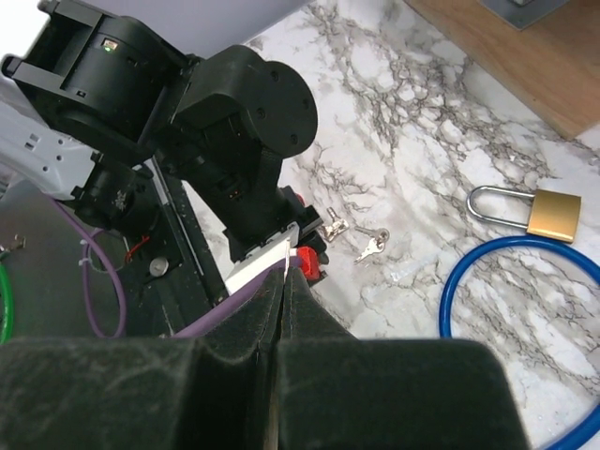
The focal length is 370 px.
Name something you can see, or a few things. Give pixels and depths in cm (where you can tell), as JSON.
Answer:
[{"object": "blue cable lock", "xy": [452, 279]}, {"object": "brass padlock", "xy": [551, 214], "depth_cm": 40.3}]

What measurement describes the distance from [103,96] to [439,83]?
464 mm

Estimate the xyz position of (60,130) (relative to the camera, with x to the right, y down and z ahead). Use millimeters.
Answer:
(-154, -61, 232)

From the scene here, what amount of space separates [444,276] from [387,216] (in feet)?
0.333

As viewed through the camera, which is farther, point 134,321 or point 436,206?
point 134,321

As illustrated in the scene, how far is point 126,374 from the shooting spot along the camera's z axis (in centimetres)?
3.2

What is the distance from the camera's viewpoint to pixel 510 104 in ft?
1.593

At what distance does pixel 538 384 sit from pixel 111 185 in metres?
0.520

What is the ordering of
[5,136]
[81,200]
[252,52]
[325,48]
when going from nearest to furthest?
[252,52], [5,136], [81,200], [325,48]

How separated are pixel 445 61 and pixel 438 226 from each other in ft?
0.872

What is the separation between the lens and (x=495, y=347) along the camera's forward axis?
381 mm

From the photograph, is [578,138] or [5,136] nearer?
[5,136]

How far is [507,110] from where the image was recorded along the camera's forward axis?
0.483 m

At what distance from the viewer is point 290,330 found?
8.3cm

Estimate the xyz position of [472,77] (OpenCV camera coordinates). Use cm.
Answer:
(24.2, -21.2, 51.8)

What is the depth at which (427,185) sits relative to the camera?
0.473 meters

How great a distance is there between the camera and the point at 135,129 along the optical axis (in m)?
0.231

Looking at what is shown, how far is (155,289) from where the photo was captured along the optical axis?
1.697ft
